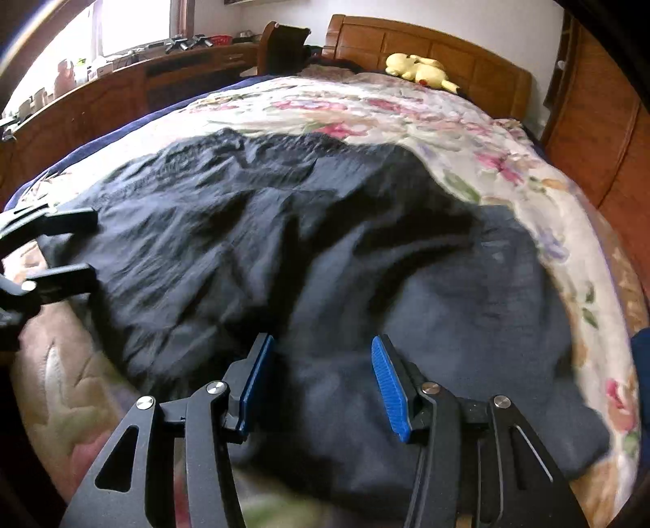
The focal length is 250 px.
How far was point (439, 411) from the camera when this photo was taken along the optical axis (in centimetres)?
6.0

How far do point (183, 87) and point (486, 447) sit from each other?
5.248 ft

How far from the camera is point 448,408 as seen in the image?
60 millimetres

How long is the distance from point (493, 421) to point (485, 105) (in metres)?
1.76

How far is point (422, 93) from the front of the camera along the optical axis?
0.98m

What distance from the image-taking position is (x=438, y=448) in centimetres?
4.7

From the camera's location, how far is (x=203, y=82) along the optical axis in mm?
1012

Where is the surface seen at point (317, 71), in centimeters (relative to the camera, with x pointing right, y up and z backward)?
(-2.5, 120.4, -111.1)

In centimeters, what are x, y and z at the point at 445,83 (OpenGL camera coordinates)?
(69.6, 107.5, -96.1)

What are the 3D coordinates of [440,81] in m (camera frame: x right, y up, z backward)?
(0.674, 1.091, -0.968)

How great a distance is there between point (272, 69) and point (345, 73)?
1.433 feet

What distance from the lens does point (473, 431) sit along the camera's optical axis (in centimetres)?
5.7

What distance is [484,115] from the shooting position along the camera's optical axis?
2.917 feet

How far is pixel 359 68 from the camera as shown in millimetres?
1127

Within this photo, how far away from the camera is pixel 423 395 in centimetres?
6.9

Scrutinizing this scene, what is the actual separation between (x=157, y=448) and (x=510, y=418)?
0.341 feet

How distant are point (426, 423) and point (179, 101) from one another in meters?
1.56
